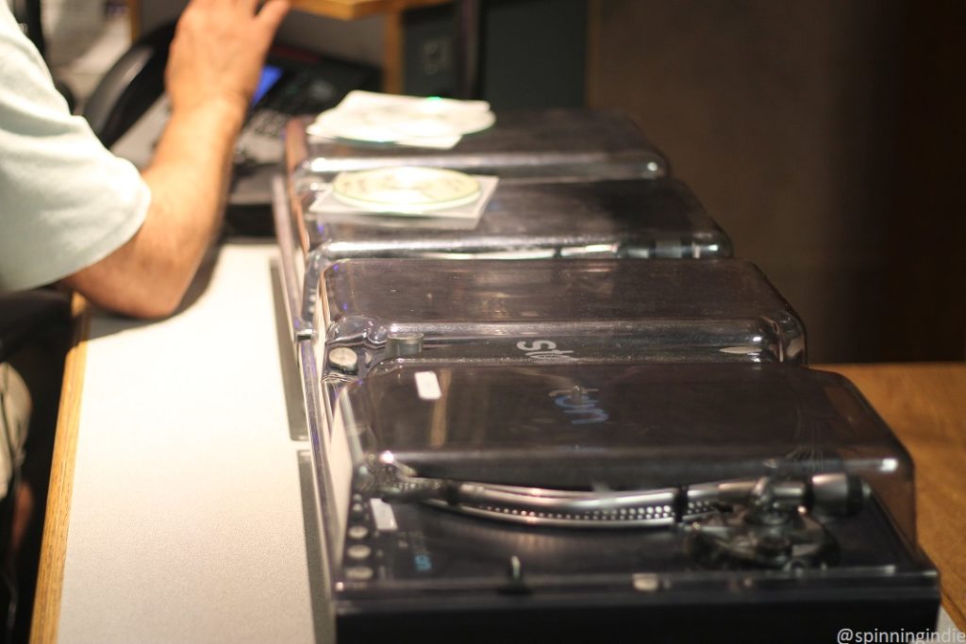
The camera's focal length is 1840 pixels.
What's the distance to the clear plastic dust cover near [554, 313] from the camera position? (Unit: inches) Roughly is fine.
About 49 in.
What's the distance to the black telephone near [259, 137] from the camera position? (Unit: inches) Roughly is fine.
About 73 in.
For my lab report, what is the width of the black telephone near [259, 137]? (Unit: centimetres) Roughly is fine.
About 20 cm.
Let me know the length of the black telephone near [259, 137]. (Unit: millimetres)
About 297 mm.
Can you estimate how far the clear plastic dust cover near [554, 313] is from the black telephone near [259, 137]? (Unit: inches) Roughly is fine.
About 26 in.
